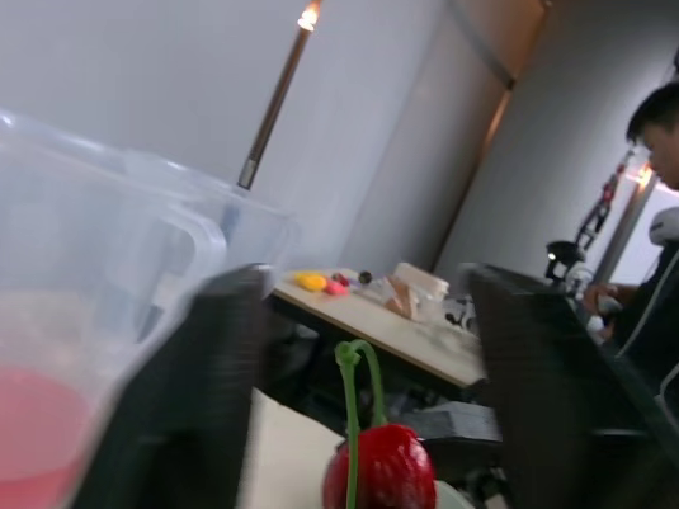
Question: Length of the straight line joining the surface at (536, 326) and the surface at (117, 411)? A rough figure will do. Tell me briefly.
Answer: The distance separating the surface at (536, 326) and the surface at (117, 411) is roughly 2 in.

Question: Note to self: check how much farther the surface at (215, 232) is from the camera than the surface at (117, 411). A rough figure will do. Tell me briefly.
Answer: Relative to the surface at (117, 411), the surface at (215, 232) is further back by 11 in.

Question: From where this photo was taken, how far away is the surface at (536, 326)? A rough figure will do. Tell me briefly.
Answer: The surface at (536, 326) is at a depth of 3 in.

